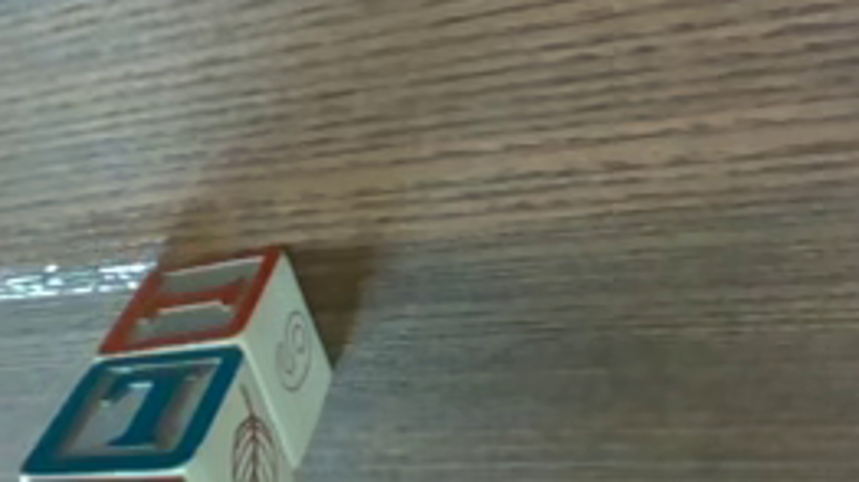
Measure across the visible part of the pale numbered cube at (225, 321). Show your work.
Physical span ~ 4.0 cm
Endpoints: (148, 277), (330, 382)
Span in pixels = sqrt((330 - 148)**2 + (382 - 277)**2) = 210 px
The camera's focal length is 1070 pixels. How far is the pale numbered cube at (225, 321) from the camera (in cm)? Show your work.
Depth = focal length * physical span / span in pixels = 1070 * 4.0 / 210 = 20.4 cm
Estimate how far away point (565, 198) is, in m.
0.18
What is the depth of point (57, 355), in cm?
23.1
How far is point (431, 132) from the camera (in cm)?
17.8
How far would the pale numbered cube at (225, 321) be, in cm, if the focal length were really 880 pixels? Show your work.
Depth = focal length * physical span / span in pixels = 880 * 4.0 / 210 = 16.8 cm
